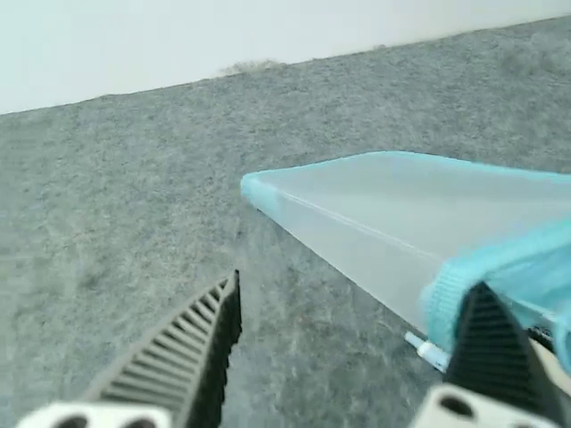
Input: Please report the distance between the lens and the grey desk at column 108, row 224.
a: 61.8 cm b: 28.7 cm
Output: b
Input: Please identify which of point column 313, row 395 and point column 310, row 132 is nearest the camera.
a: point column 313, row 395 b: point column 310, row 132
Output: a
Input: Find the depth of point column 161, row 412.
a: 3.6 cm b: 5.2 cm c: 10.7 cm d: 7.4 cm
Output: d
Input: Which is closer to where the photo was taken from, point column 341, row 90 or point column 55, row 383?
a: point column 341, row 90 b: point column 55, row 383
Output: b
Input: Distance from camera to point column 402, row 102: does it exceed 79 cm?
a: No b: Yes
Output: a
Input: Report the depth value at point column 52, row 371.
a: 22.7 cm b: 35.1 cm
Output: a
